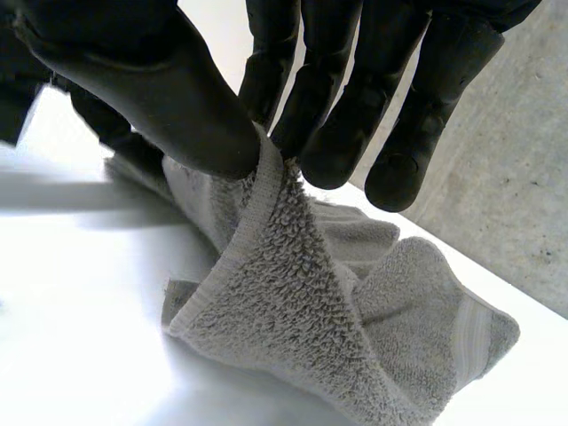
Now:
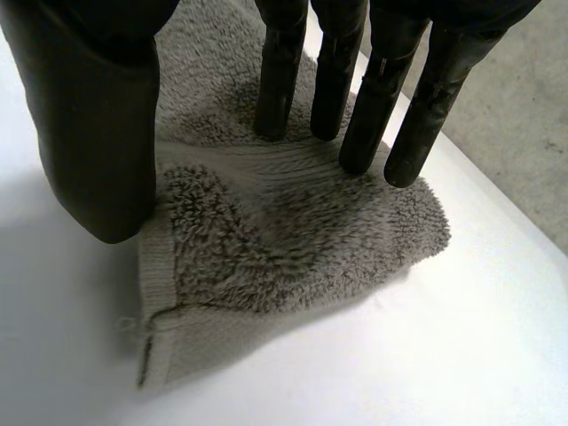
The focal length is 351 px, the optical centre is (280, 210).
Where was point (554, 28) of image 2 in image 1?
out of view
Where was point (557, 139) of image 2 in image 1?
out of view
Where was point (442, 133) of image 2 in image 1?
[557, 315]
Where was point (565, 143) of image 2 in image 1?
out of view
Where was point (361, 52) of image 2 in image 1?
[431, 234]
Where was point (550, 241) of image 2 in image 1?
out of view
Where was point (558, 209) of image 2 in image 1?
out of view
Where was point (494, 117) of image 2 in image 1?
out of view
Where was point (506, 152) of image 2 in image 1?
out of view
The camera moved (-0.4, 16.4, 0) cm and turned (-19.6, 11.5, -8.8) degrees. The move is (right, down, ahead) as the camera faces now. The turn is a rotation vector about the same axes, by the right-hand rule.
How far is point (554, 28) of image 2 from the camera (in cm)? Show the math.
Same point in image 1: out of view, so can't triangulate
Depth: about 55.8 cm
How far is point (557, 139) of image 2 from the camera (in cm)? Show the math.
Same point in image 1: out of view, so can't triangulate
Depth: about 59.3 cm
